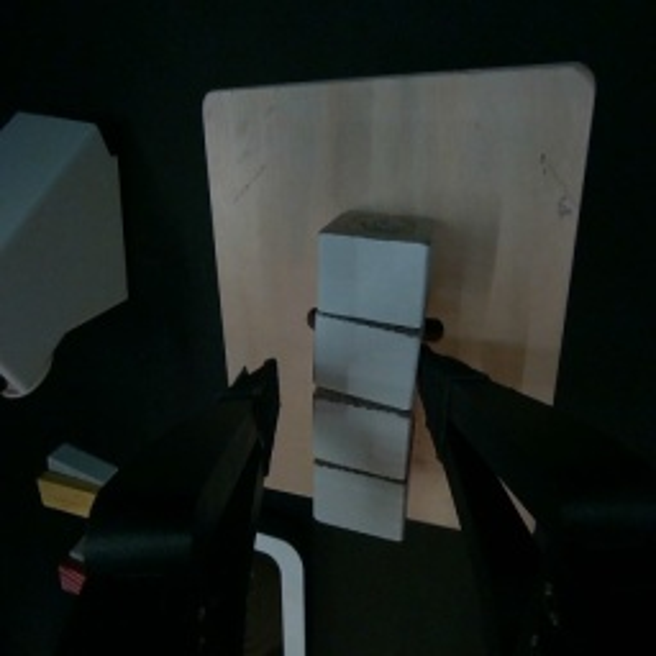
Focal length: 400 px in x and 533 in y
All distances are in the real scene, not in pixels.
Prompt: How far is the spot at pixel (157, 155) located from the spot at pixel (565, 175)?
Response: about 25.9 cm

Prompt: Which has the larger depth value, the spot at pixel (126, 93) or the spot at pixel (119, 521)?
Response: the spot at pixel (126, 93)

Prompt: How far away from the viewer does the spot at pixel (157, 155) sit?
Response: about 28.9 cm

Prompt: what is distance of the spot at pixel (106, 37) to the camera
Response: about 26.9 cm

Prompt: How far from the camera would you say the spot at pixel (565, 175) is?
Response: about 15.0 cm

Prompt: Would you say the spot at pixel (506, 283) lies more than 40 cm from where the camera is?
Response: nope

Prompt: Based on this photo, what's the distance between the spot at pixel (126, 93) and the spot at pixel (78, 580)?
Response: about 38.2 cm

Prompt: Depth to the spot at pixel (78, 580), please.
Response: about 42.8 cm

